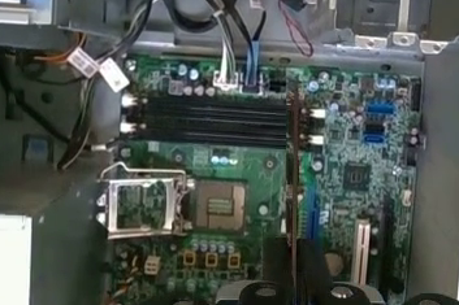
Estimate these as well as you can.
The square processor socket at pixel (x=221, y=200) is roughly 1.5 in across.
